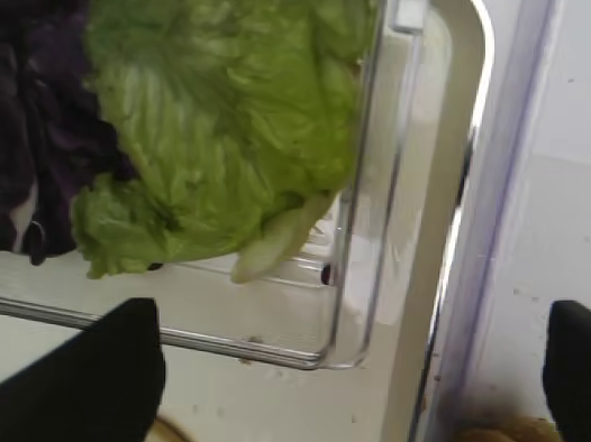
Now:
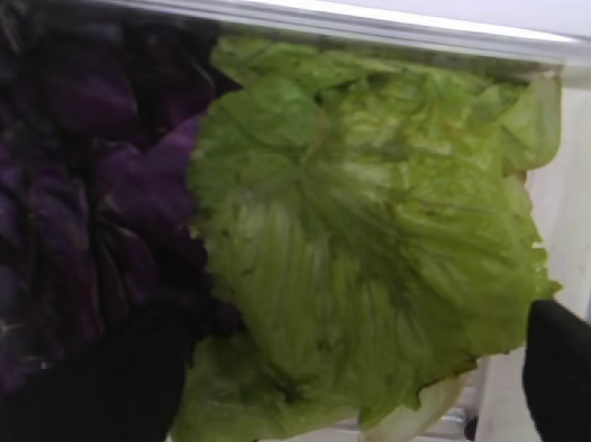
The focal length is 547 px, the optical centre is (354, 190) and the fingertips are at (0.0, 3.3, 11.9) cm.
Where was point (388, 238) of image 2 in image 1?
[228, 97]
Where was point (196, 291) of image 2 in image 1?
[98, 139]
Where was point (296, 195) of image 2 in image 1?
[162, 63]
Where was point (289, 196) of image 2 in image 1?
[157, 63]
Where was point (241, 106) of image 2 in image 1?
out of view
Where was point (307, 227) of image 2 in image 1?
[174, 89]
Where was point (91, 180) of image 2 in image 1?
[20, 47]
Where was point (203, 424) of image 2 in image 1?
[103, 237]
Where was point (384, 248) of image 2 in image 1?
[228, 106]
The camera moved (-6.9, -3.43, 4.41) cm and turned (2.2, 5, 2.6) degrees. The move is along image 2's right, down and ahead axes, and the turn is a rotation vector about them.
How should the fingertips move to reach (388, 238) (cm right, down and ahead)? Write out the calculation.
Match in image 1: (228, 97)
Lens distortion: small
Corrected for the turn = (228, 97) rotated by (-2.2, -5, -2.6) degrees = (174, 123)
Shift in x = 174 - 388 = -214 px
Pixels from centre = 174 - 354 = -180 px
Depth = (focal length · move right - pixels from centre · move ahead) / shift = (547 · (-6.9) - (-180) · 4.41) / (-214) = (-3774.3 - (-793.8)) / (-214) = -2980.5 / (-214) = 13.9 cm
Right of the camera = (x - centre x) · depth / focal length = (388 - 354) · 13.9 / 547 = 0.9 cm
Down from the camera = (y - centre y) · depth / focal length = (238 - 190) · 13.9 / 547 = 1.2 cm
From the fingertips = (right, down, depth) - fingertips = (0.9, 1.2, 13.9) - (0.0, 3.3, 11.9) = (0.9, -2.1, 2.0) cm
If I closed now, would that point be between the fingertips? no
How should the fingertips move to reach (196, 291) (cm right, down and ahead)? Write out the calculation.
Match in image 1: (98, 139)
Lens distortion: small
Corrected for the turn = (98, 139) rotated by (-2.2, -5, -2.6) degrees = (36, 172)
Shift in x = 36 - 196 = -160 px
Pixels from centre = 36 - 354 = -318 px
Depth = (focal length · move right - pixels from centre · move ahead) / shift = (547 · (-6.9) - (-318) · 4.41) / (-160) = (-3774.3 - (-1402.38)) / (-160) = -2371.92 / (-160) = 14.8 cm
Right of the camera = (x - centre x) · depth / focal length = (196 - 354) · 14.8 / 547 = -4.3 cm
Down from the camera = (y - centre y) · depth / focal length = (291 - 190) · 14.8 / 547 = 2.7 cm
From the fingertips = (right, down, depth) - fingertips = (-4.3, 2.7, 14.8) - (0.0, 3.3, 11.9) = (-4.3, -0.6, 2.9) cm
If I closed now, would that point be between the fingertips? no
